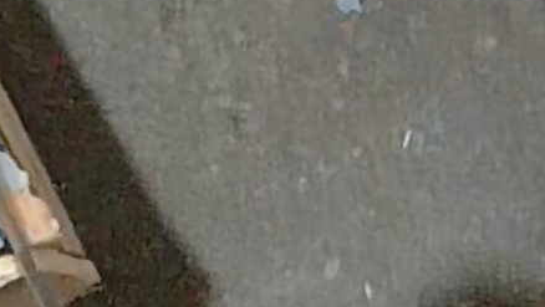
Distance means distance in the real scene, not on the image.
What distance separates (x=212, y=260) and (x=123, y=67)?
136 millimetres

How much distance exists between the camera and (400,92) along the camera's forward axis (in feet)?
1.840

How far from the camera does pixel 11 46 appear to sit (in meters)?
0.563

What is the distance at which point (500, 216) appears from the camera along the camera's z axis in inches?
21.61

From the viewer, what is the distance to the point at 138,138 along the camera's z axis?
566 millimetres

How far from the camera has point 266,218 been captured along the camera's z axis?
0.558m

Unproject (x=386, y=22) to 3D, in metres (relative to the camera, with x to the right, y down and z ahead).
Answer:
(0.071, -0.082, 0.566)

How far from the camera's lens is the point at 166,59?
0.572 m

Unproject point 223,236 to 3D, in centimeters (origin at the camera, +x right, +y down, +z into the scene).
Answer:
(-3.1, 5.2, 55.8)

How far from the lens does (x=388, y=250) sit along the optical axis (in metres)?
0.550

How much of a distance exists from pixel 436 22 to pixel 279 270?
183mm

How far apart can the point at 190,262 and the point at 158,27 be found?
6.00 inches

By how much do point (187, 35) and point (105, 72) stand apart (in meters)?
0.058

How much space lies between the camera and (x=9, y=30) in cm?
56.6

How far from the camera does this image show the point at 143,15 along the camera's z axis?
1.894 feet

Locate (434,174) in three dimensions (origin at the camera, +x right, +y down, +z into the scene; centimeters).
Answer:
(10.0, 1.3, 55.5)

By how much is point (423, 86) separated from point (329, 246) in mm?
116

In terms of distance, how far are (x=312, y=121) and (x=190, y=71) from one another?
84mm
